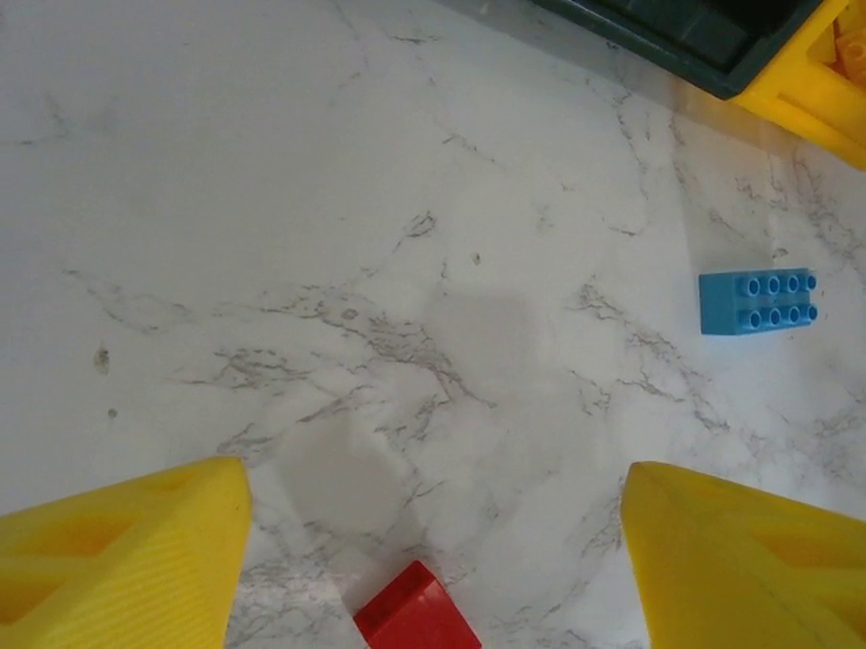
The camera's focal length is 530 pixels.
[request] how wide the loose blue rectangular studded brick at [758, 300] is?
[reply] 3.1 centimetres
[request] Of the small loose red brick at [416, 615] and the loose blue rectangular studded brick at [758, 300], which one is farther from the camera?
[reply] the loose blue rectangular studded brick
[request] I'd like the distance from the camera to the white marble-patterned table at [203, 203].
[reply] 17.0 centimetres
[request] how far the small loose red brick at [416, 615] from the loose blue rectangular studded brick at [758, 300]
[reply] 21.8 centimetres
